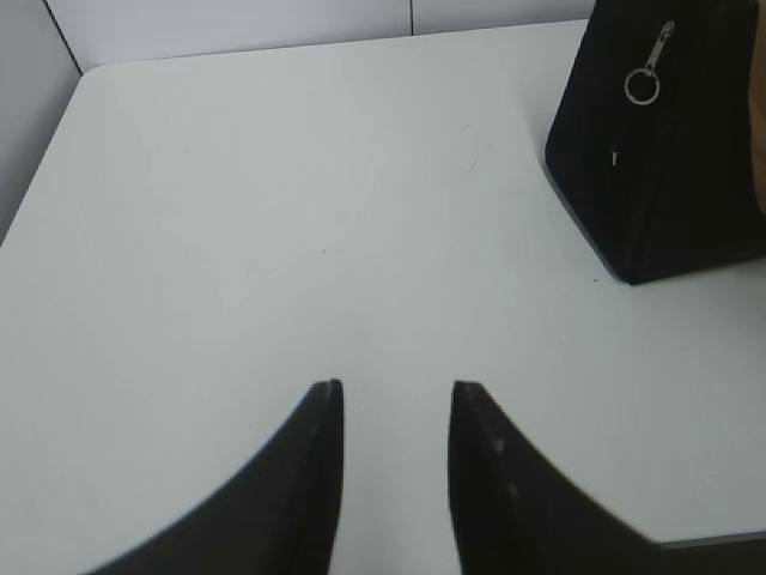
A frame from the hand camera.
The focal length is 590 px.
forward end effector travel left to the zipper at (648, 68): 27 cm
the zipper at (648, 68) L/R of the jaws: right
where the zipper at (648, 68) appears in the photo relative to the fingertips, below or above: above
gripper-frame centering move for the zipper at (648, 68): right 15 cm, up 6 cm
